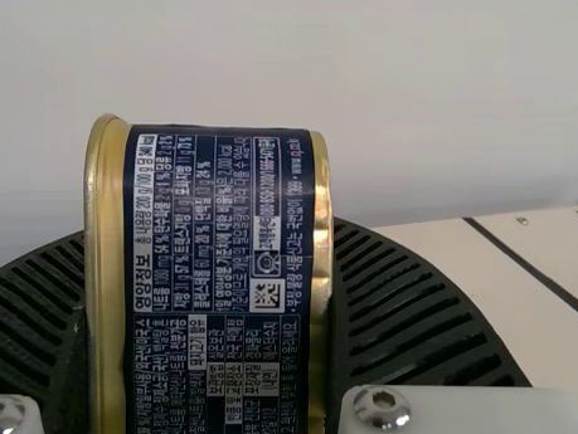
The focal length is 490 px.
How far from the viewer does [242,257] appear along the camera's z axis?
95mm

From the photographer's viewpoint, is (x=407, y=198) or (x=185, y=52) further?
(x=407, y=198)

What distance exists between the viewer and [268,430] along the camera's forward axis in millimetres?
98

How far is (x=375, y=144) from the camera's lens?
514 millimetres

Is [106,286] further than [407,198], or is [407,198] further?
[407,198]

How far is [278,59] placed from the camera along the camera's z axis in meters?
0.414

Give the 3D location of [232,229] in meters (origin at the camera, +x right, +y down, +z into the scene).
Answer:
(-0.011, 0.002, 0.095)

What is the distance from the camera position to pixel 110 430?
9.3 cm

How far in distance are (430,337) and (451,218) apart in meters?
0.572

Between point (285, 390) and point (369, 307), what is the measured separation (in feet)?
0.078

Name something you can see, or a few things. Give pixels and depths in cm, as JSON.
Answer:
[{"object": "can", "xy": [218, 335], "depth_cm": 9.5}]

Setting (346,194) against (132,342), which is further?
(346,194)

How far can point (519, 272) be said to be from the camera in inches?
20.78

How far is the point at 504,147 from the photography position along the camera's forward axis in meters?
0.594

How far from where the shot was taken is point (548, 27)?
507 millimetres

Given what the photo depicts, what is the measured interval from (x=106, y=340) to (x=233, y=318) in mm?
25

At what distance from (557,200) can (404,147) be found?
0.984 feet

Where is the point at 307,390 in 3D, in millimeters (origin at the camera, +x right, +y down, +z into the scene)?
(4, 35, 99)
